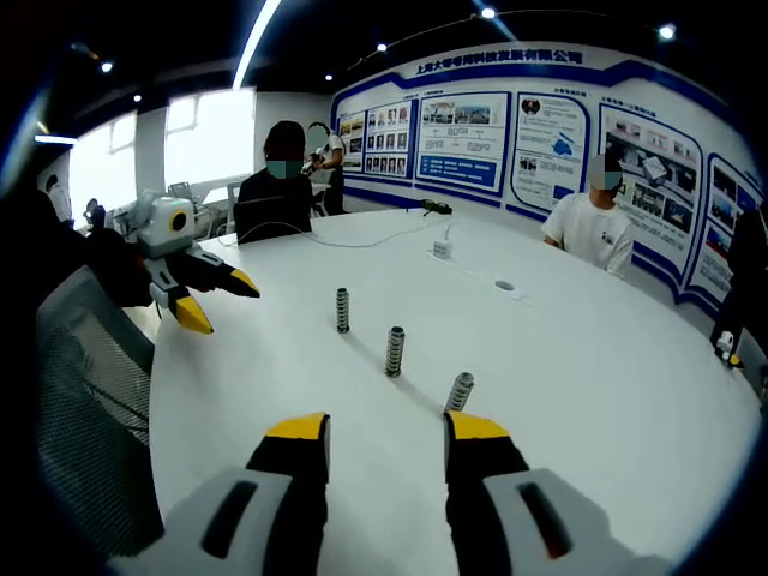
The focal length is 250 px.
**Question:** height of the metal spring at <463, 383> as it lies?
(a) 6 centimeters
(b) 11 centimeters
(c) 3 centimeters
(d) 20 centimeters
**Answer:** a

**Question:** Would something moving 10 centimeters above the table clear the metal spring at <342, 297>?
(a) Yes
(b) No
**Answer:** a

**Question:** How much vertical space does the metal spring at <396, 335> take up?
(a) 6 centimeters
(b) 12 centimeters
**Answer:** a

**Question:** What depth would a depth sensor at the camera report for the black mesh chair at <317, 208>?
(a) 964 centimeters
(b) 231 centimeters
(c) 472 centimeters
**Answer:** b

